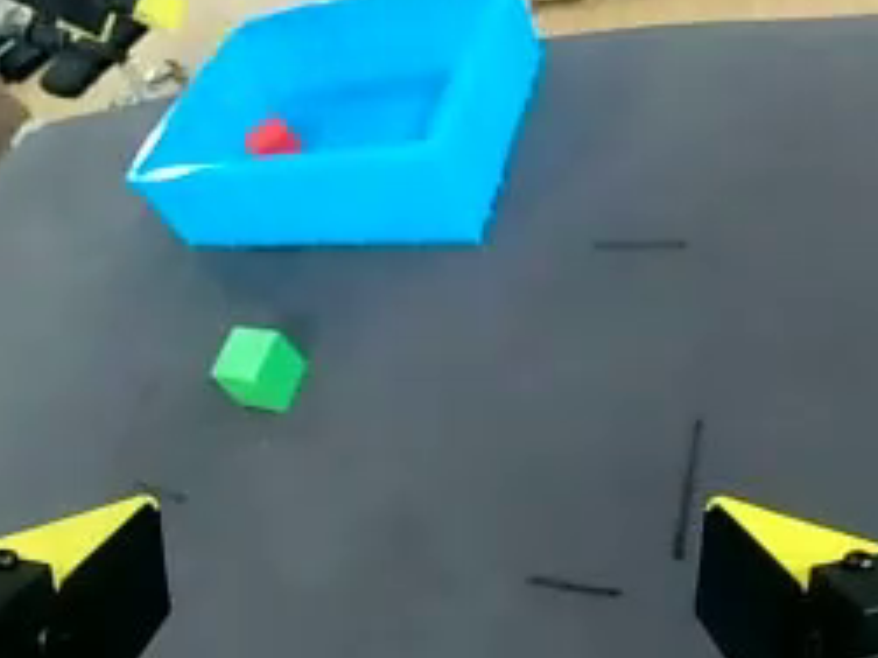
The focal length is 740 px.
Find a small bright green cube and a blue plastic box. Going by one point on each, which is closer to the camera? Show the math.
Small bright green cube: pixel (260, 369), depth ≈ 34.7 cm
Blue plastic box: pixel (407, 78), depth ≈ 50.6 cm
Comparison: 34.7 < 50.6
Answer: small bright green cube
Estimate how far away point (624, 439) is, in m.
0.285
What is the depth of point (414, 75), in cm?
50.4
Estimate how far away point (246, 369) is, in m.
0.348
